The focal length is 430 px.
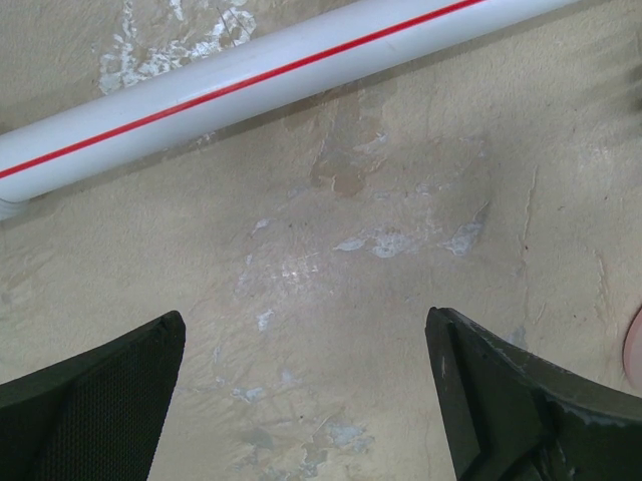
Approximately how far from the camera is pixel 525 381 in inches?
3.21

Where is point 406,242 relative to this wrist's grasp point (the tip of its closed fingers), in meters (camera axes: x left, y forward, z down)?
(-0.044, 0.056, -0.025)

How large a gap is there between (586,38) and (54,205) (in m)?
0.238

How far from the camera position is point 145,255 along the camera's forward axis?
0.204 meters

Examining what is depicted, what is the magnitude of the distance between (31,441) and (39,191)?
12.8cm

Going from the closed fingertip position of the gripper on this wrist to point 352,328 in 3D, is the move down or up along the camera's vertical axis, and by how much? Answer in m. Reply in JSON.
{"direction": "down", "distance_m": 0.020}

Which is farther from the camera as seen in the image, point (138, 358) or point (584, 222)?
point (584, 222)

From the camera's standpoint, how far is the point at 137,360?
10.8cm

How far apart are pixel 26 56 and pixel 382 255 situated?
0.552 feet

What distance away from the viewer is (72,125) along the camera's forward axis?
15.6 cm

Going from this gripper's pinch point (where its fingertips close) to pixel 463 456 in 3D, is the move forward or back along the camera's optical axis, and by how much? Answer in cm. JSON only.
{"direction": "back", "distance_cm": 3.8}

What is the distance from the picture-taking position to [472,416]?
103mm

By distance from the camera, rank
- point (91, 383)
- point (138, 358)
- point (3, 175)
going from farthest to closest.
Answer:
1. point (3, 175)
2. point (138, 358)
3. point (91, 383)

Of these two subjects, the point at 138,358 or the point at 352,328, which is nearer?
the point at 138,358

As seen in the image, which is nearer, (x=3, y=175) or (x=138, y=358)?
(x=138, y=358)

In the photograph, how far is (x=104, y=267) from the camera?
206 millimetres

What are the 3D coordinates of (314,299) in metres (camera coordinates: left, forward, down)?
(0.003, 0.215, 0.029)

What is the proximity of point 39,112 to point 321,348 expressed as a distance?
0.165 metres

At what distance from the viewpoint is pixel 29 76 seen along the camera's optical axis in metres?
0.174

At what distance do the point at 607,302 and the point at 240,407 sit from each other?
0.206 m

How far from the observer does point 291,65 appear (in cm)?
14.8

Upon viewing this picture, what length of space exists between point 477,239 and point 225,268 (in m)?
0.122

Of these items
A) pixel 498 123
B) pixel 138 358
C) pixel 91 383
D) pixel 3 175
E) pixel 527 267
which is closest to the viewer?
pixel 91 383

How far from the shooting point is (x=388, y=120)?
0.183 meters

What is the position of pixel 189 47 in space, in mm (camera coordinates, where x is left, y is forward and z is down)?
(52, 170, -76)

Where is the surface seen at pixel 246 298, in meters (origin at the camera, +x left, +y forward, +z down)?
(0.037, 0.214, 0.028)

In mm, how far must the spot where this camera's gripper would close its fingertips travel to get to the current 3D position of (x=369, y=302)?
74
